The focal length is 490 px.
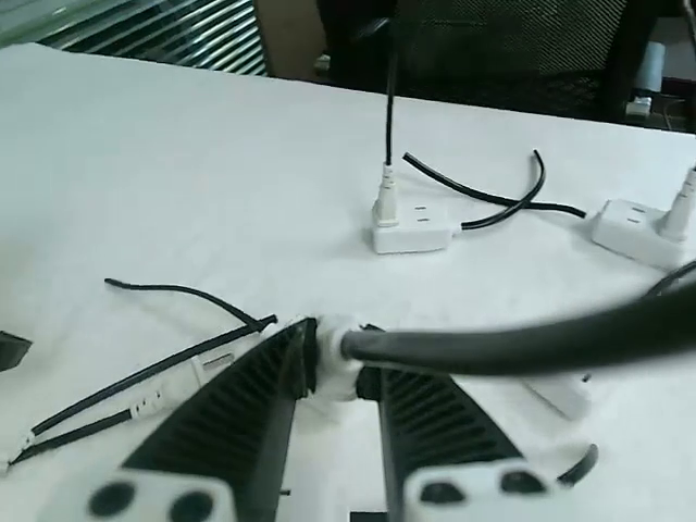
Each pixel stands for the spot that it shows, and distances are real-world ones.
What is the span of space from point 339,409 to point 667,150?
0.317 metres

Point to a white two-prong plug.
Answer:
(334, 371)

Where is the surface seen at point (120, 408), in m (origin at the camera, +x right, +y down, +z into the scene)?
(-0.118, 0.073, 0.244)

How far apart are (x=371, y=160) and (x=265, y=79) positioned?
0.626ft

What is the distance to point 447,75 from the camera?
27.34 inches

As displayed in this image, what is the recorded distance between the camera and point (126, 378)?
25.2 centimetres

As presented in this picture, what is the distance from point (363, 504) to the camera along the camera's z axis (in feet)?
0.682

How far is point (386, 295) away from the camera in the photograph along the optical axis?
289 millimetres

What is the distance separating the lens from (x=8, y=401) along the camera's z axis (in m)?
0.248

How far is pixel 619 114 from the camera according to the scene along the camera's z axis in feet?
2.140

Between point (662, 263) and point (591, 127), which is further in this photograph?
point (591, 127)

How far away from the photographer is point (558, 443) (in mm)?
222

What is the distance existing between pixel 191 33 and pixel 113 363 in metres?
0.900

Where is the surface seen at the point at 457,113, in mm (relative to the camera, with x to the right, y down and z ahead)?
(87, -131, 434)

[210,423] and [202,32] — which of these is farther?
[202,32]

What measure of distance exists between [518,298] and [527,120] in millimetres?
203

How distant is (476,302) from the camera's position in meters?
0.281

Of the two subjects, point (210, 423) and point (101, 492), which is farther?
point (210, 423)
